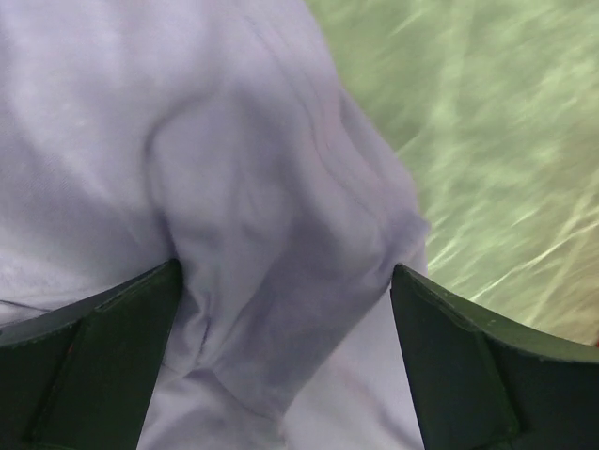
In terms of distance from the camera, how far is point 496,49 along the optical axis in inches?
6.80

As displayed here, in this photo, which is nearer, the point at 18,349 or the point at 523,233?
the point at 18,349

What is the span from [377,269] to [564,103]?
0.141 m

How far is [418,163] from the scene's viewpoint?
0.177 meters

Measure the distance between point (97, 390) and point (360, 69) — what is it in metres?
0.145

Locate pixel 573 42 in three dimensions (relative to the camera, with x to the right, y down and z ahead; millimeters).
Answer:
(140, -93, 187)

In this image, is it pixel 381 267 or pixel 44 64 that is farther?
pixel 381 267

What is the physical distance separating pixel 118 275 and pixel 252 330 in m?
0.061

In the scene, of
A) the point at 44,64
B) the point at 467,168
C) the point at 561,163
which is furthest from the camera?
the point at 561,163

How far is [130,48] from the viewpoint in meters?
0.118

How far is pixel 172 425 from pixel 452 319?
0.436 feet

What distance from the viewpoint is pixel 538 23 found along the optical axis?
0.577ft

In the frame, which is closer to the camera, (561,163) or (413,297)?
(413,297)

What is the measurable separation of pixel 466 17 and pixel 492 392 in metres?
0.159

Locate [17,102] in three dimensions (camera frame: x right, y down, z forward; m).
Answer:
(-0.086, -0.037, 0.111)

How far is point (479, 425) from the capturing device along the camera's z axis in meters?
0.076

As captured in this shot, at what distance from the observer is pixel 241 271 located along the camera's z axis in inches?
6.03

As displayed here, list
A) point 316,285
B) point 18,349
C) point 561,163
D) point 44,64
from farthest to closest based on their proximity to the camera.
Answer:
1. point 561,163
2. point 316,285
3. point 44,64
4. point 18,349

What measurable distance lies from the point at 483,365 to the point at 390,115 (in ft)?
0.392

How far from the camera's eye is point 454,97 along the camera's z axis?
173 millimetres

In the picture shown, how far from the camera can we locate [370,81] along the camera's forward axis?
0.156m

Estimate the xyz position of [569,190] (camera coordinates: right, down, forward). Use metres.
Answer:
(0.162, -0.021, 0.219)

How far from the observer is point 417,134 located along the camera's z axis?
172 mm
